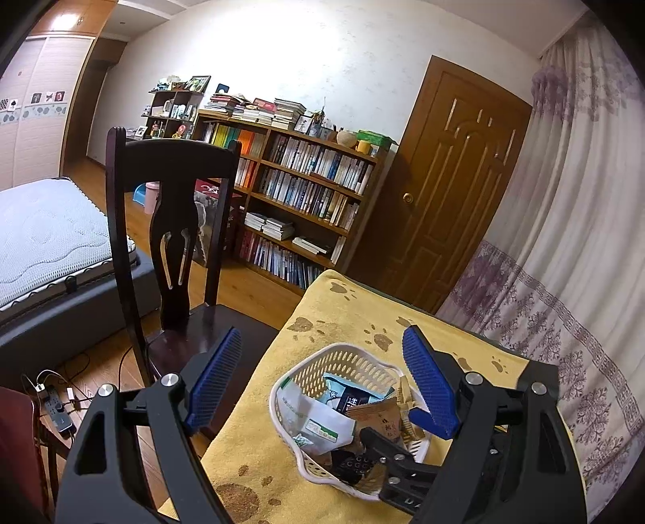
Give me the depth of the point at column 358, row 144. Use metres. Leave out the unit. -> 1.40
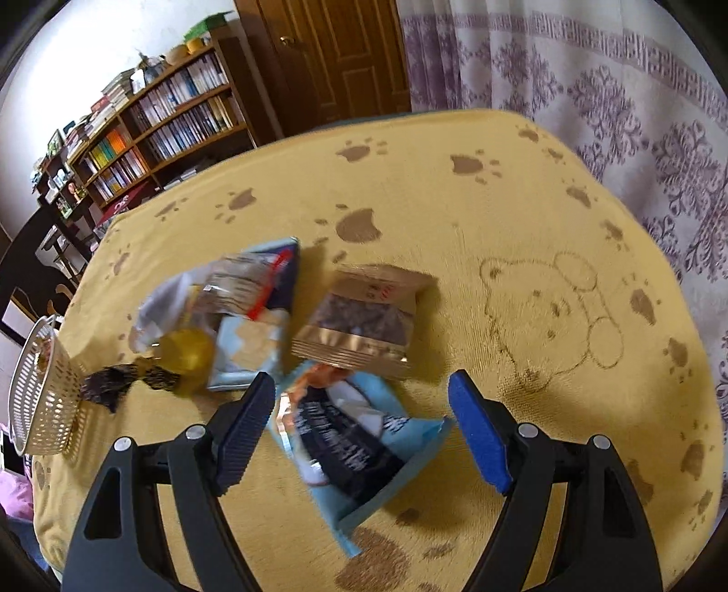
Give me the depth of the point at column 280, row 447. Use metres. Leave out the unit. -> 0.14
